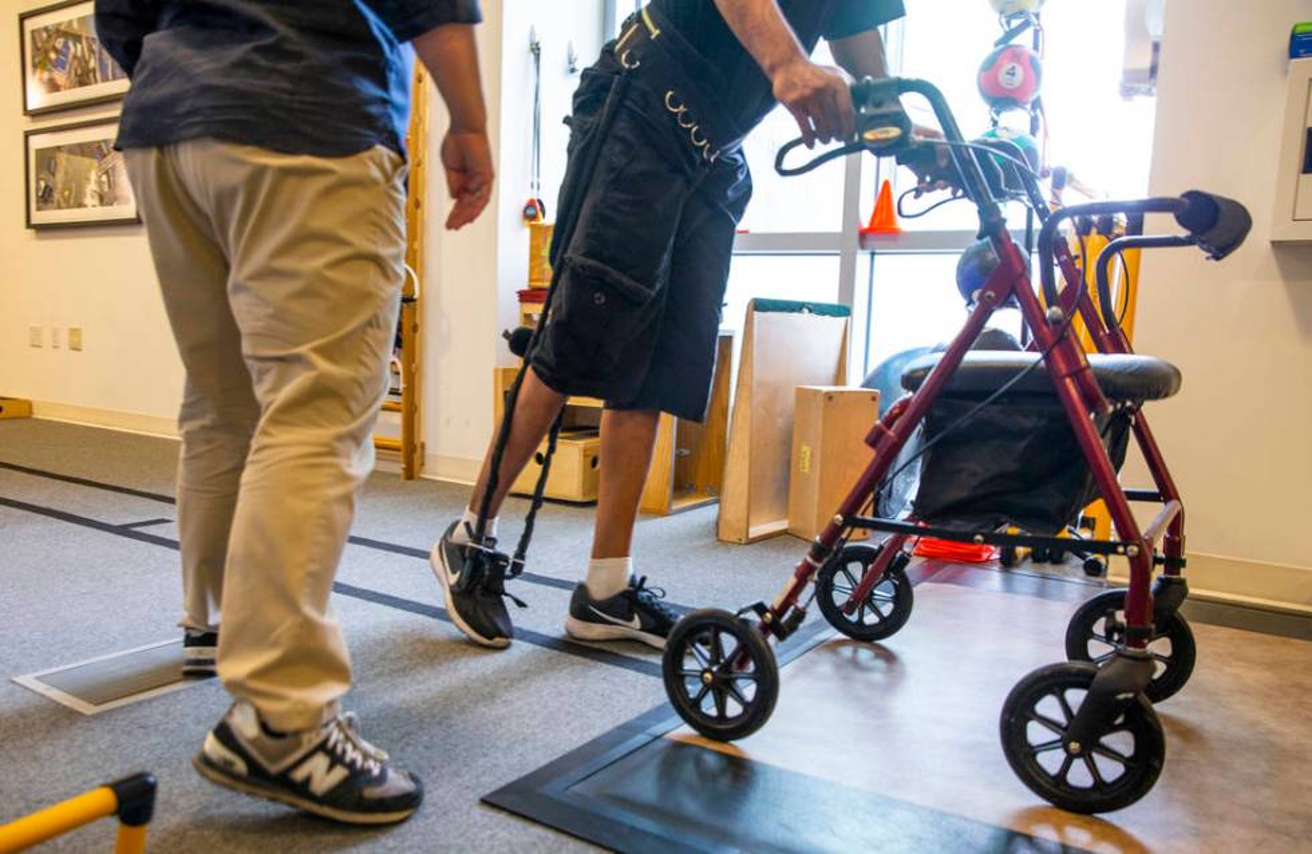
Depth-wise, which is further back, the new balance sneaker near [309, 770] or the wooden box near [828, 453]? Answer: wooden box
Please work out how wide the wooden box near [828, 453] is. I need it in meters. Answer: 0.205
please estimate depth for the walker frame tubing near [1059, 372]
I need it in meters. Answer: 1.611
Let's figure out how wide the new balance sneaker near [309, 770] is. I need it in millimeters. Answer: 107
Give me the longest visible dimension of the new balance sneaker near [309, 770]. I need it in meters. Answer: 0.266
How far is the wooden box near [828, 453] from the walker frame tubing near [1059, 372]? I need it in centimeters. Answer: 168.9
